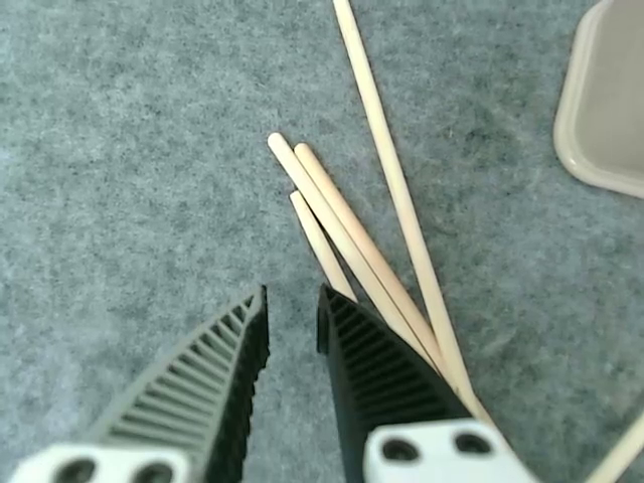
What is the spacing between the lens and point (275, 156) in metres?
0.162

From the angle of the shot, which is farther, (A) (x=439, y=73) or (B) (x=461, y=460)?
(A) (x=439, y=73)

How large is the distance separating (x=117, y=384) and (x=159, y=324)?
0.024 metres

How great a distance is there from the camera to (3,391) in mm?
151

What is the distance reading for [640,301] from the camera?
6.25 inches

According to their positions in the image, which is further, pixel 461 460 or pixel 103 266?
pixel 103 266

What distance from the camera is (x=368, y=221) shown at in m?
0.161

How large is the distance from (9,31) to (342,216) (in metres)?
0.142

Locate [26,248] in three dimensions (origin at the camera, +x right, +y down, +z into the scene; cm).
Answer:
(-10.1, 0.1, 15.7)

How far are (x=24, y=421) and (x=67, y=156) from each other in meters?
0.090

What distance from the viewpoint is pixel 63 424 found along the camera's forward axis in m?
0.150

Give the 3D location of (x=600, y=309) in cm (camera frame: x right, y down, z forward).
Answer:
(9.7, 2.3, 15.8)

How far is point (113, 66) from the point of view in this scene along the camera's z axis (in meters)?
0.166

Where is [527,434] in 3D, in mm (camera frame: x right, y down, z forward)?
(69, 64, 153)

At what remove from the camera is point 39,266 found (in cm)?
15.6

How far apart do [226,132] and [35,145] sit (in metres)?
0.068

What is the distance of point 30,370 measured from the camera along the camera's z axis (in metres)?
0.152

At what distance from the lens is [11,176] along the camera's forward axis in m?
0.160

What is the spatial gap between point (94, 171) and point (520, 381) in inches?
6.48

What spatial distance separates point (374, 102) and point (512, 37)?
0.059 meters

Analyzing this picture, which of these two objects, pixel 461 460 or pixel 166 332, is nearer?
pixel 461 460
